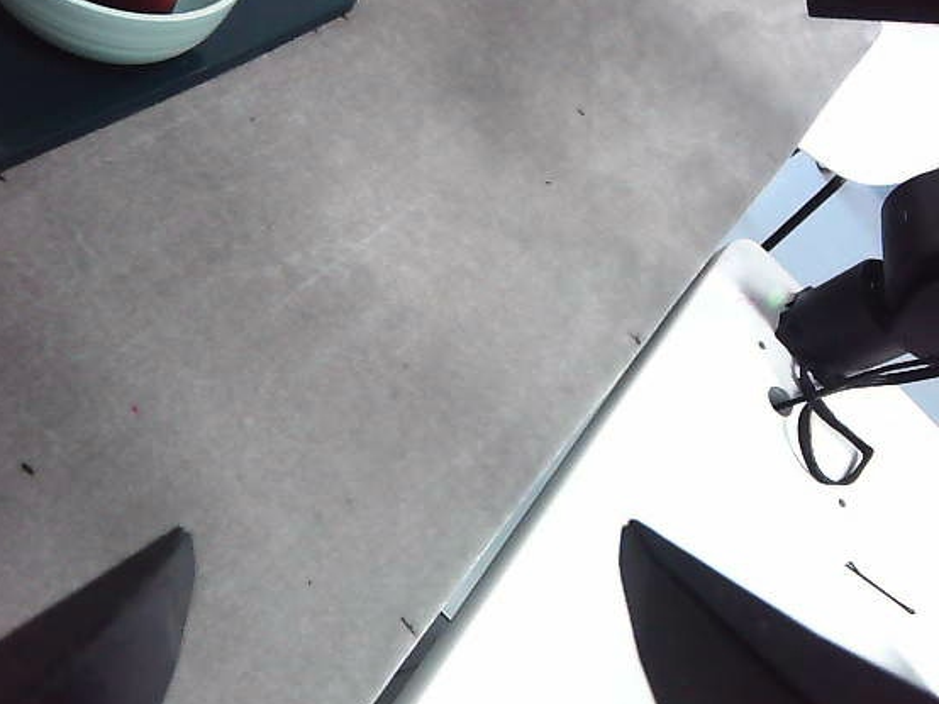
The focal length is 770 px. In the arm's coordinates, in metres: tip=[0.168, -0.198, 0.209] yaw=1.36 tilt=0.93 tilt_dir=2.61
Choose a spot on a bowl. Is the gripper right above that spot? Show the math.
Bowl: pixel (109, 27)
Spot straight below the gripper: (204, 681)
Gap right in the image ≈ -0.079 m
Gap up in the image ≈ 0.239 m
Image right, in the arm's axes = (cos(yaw), sin(yaw)) = (cos(1.36), sin(1.36)) = (0.209, 0.978)
Image up, in the arm's axes = (-sin(yaw), cos(yaw)) = (-0.978, 0.209)
Move = gap right * image right + gap up * image up = -0.079 * (0.209, 0.978) + 0.239 * (-0.978, 0.209) = (-0.250, -0.027) m
Target = tip + move = (0.168, -0.198) + (-0.250, -0.027) = (-0.082, -0.225) m
Distance to move = sqrt((-0.250)^2 + (-0.027)^2) = 0.251 m
Lined up (within 0.02 m)? 0.251 >= 0.02, so no
